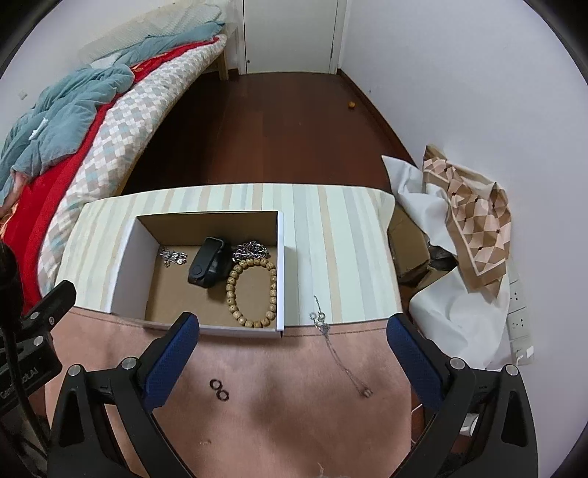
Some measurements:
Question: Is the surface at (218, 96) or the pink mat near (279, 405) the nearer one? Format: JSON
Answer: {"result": "pink mat near (279, 405)"}

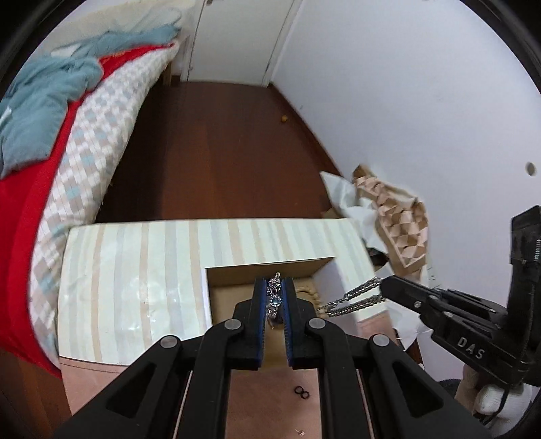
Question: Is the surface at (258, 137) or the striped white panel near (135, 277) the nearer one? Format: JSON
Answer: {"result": "striped white panel near (135, 277)"}

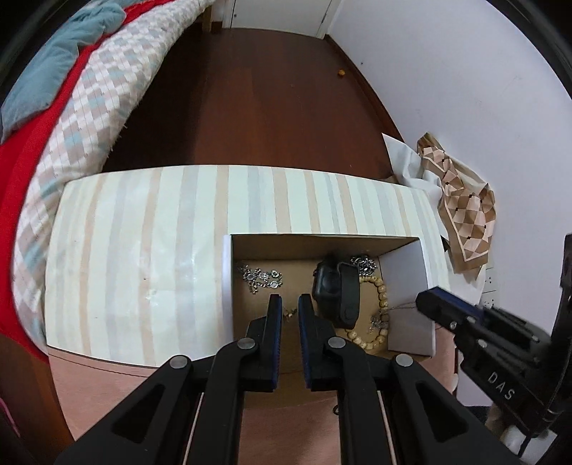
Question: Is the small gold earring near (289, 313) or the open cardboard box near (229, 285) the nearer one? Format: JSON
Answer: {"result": "open cardboard box"}

